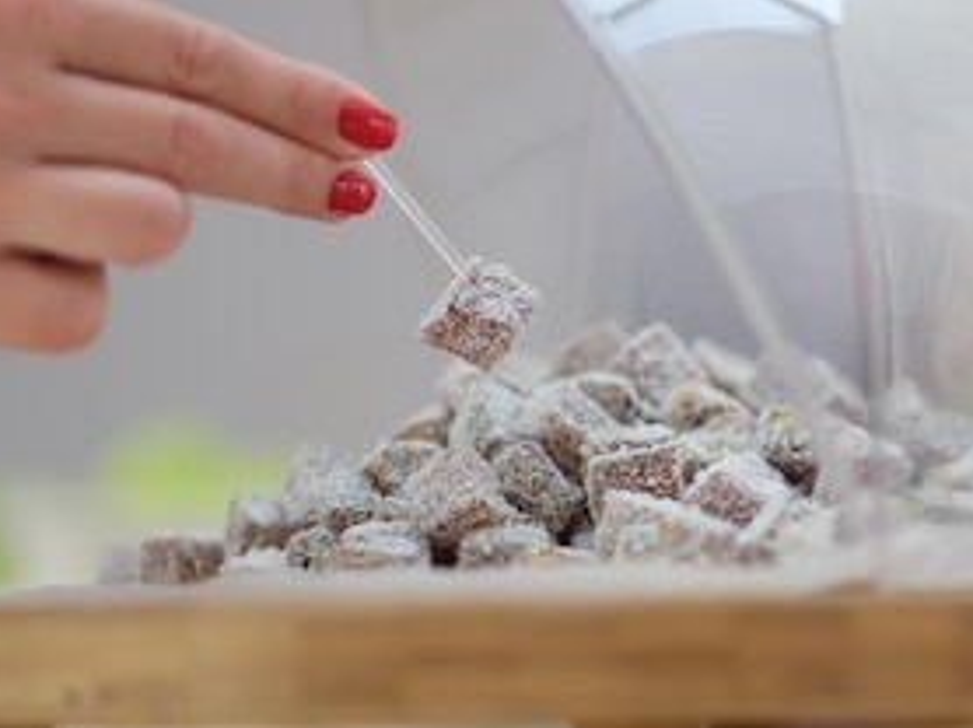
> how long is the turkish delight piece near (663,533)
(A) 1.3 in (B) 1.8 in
A
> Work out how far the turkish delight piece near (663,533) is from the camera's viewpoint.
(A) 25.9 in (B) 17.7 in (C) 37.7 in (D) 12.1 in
C
